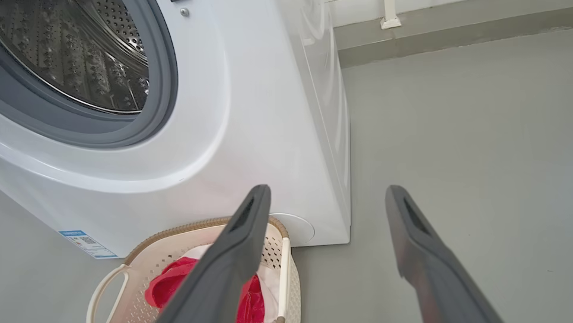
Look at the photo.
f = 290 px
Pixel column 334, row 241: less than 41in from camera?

Yes

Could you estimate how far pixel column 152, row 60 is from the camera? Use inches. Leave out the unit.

13.9

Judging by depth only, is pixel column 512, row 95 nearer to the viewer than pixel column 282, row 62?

No

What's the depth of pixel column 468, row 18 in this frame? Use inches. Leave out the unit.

38.6

